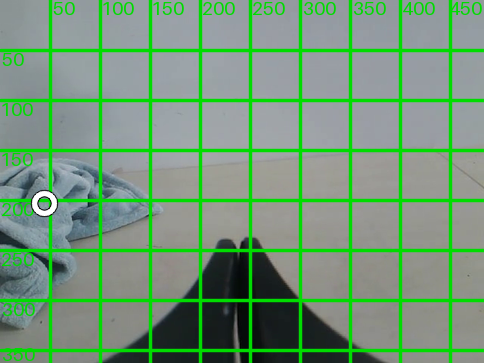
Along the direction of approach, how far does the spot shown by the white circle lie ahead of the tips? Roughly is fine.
The spot shown by the white circle: 279 millimetres.
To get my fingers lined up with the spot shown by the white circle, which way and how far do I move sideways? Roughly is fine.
Around 214 millimetres to the left.
